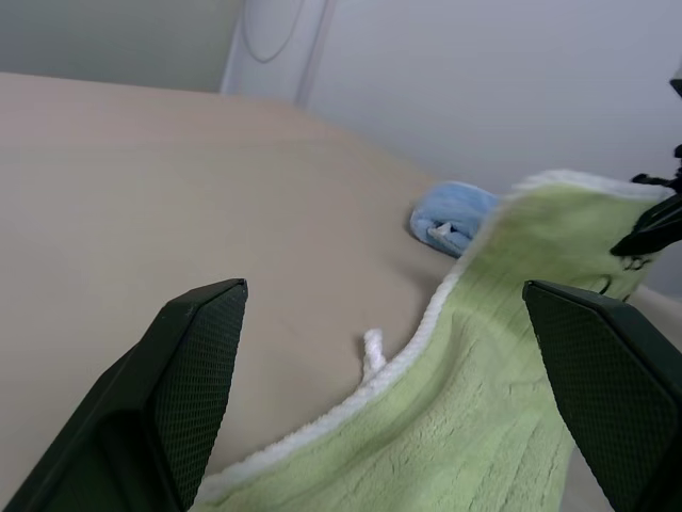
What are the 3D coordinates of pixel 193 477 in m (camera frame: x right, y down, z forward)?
(-0.025, 0.037, 0.071)

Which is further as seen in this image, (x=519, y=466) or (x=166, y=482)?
(x=519, y=466)

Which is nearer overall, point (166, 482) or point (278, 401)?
point (166, 482)

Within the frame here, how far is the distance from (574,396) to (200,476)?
72 millimetres

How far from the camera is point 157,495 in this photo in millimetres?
63

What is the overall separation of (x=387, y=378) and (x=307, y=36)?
832 millimetres

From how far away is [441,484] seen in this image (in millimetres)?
168

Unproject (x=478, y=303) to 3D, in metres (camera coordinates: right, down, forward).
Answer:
(0.097, 0.032, 0.298)

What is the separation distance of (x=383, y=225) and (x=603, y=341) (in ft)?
1.161

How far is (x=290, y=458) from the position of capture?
0.553 feet

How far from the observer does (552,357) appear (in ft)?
0.299

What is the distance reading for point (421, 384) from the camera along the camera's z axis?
21.9cm

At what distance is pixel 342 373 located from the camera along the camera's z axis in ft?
0.732

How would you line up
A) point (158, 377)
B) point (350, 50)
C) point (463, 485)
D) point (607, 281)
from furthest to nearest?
point (350, 50) → point (607, 281) → point (463, 485) → point (158, 377)

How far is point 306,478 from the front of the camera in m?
0.163

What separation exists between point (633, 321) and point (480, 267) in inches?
9.13

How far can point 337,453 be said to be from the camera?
176 mm

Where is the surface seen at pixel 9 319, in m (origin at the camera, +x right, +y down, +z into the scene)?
(-0.148, 0.027, 0.185)

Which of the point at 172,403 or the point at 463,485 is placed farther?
the point at 463,485

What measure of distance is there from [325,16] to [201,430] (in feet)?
3.016

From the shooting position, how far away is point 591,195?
10.03 inches

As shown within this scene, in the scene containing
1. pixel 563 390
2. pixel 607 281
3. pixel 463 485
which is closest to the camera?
pixel 563 390

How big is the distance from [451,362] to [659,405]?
190 mm
